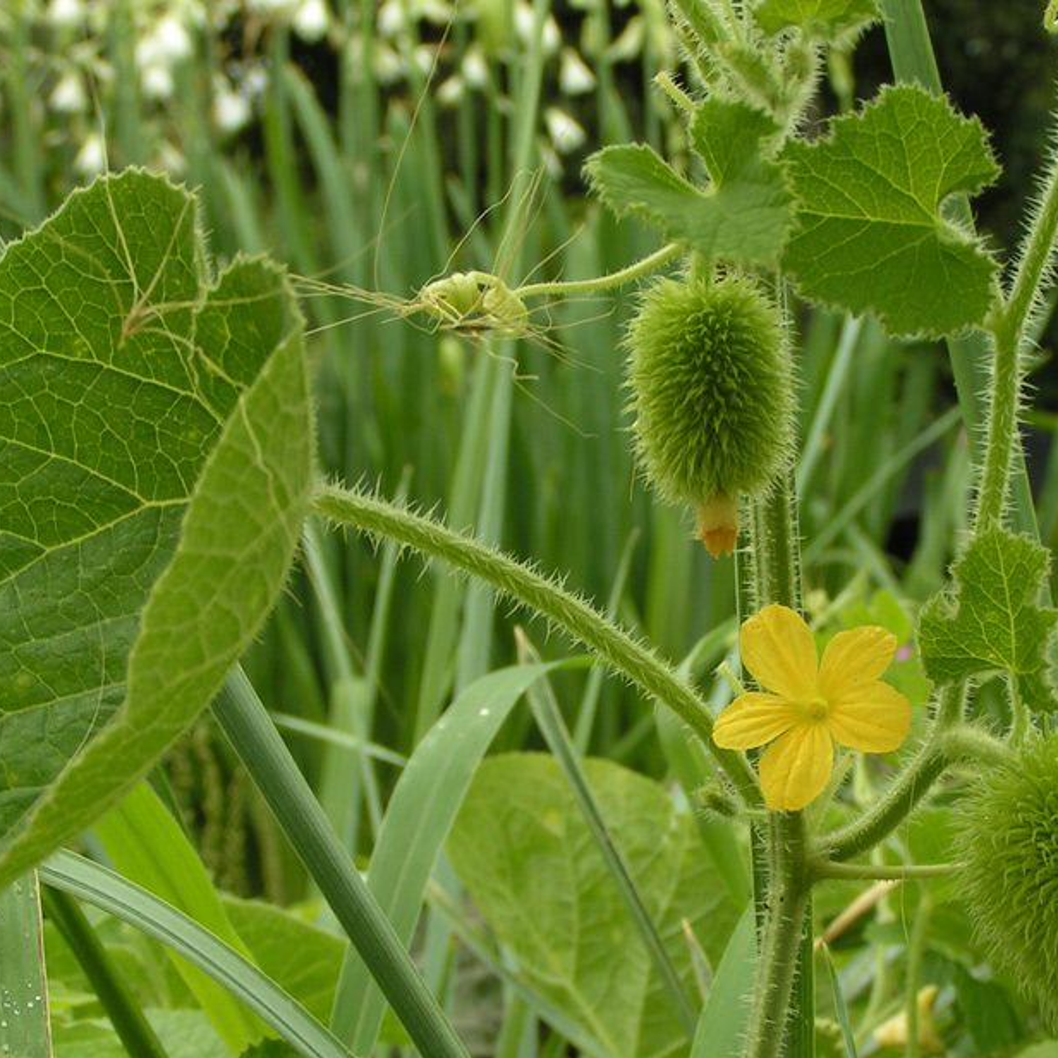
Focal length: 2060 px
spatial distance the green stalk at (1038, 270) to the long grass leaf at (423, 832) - 18.2 cm
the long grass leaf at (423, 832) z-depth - 39.4 cm
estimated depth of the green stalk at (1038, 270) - 26.4 cm
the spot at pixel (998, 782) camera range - 26.9 cm
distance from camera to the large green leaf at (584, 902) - 47.6 cm
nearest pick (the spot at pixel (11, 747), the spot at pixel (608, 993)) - the spot at pixel (11, 747)
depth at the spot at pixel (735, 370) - 27.0 cm
